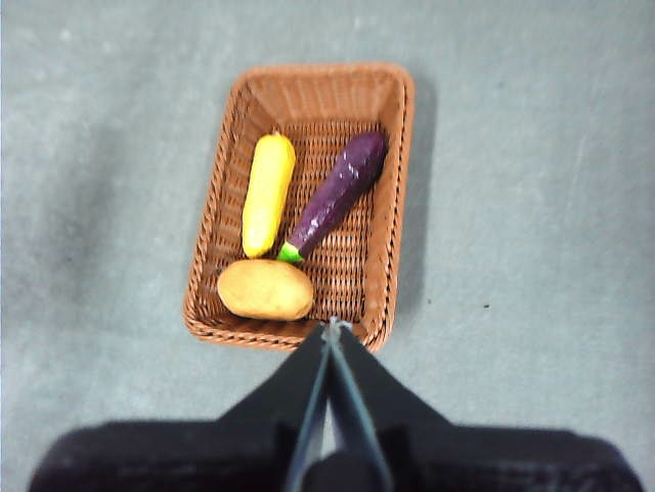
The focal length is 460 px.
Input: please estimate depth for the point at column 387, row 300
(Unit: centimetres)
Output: From the lens, the point at column 387, row 300 is about 39.6 centimetres away.
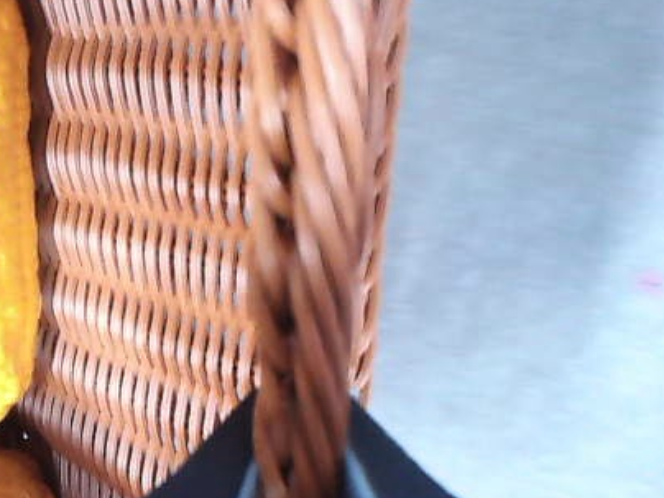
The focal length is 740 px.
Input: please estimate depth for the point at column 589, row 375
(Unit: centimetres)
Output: From the lens, the point at column 589, row 375 is about 31.7 centimetres away.
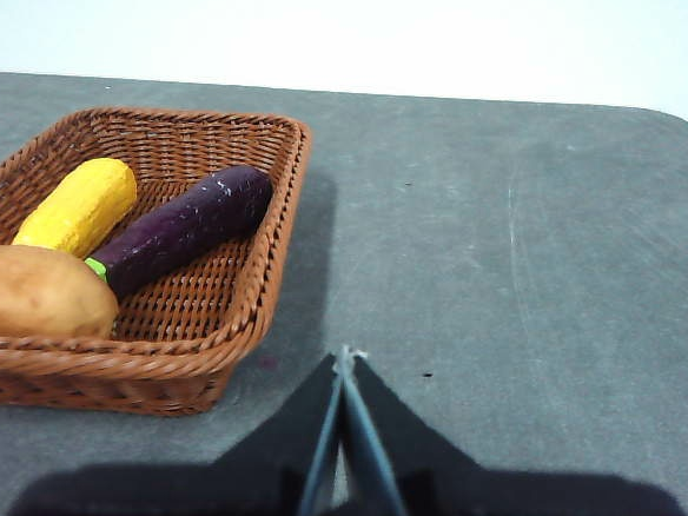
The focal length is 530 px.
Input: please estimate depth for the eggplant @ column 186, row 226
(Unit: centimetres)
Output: From the lens, the eggplant @ column 186, row 226 is about 33.1 centimetres away.
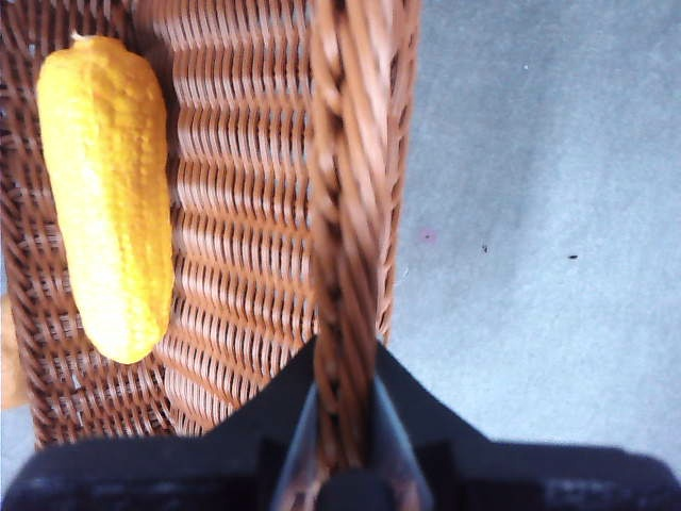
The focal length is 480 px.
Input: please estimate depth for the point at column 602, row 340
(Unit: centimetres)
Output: From the lens, the point at column 602, row 340 is about 31.4 centimetres away.
